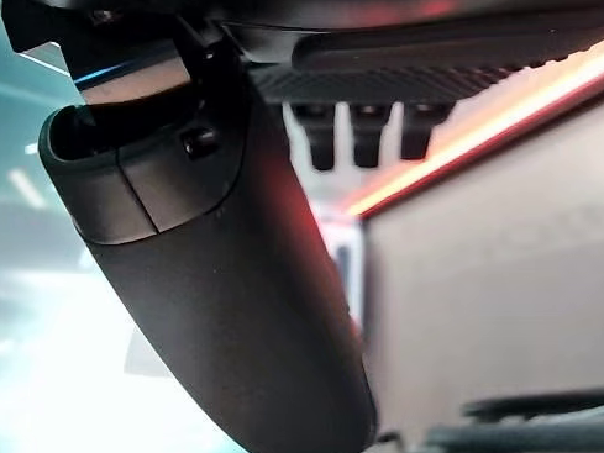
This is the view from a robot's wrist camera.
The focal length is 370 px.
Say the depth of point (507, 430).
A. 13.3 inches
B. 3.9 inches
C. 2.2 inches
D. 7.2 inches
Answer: A.
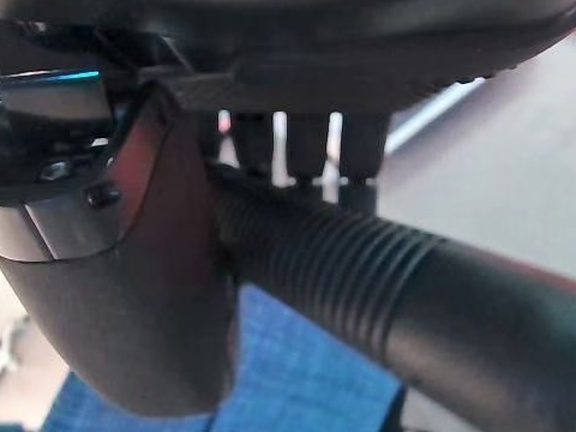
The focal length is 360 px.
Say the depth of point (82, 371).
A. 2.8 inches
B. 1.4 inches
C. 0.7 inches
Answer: A.
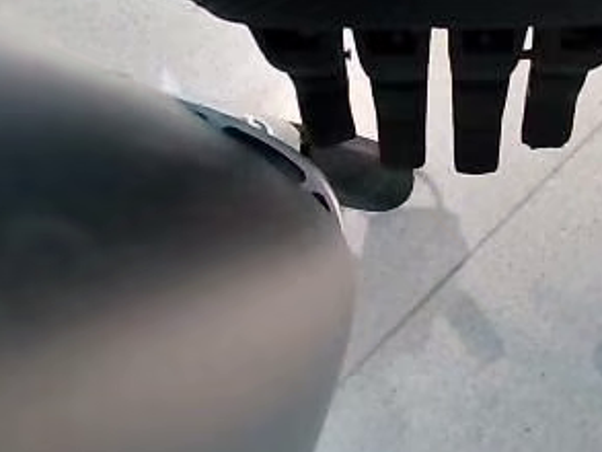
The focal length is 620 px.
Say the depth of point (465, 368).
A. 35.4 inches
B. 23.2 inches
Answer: B.
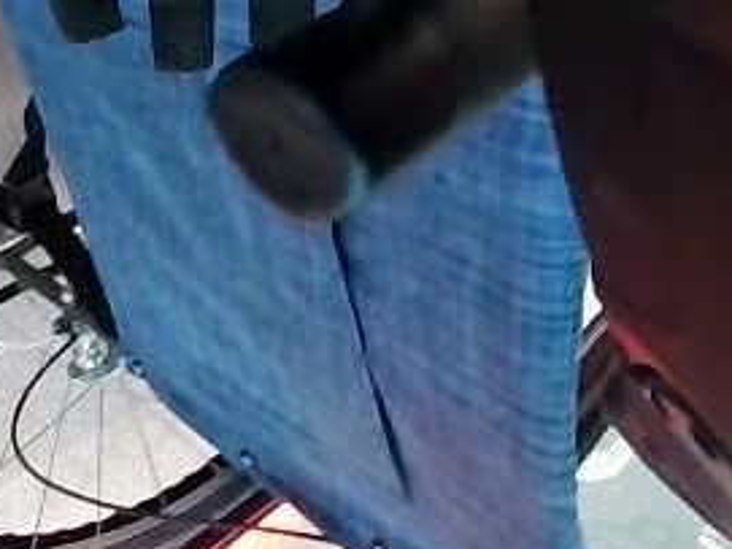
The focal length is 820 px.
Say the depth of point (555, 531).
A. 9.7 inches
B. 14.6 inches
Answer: B.
